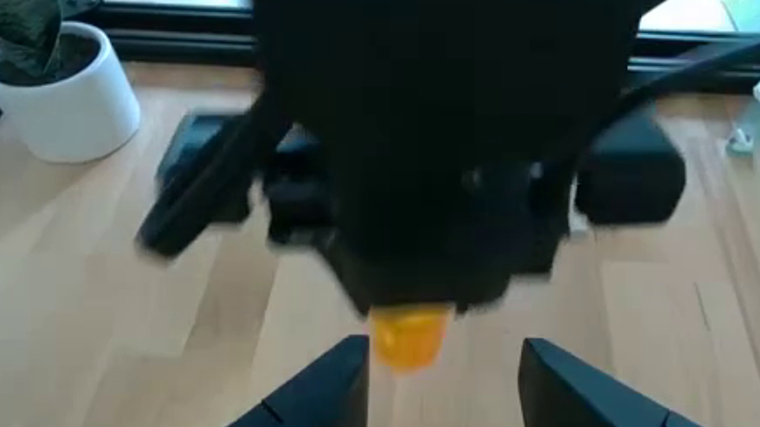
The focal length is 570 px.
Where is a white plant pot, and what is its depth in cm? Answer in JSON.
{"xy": [74, 115], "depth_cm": 45.3}
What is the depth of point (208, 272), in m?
0.417
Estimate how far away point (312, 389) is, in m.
0.079
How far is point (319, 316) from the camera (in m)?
0.394
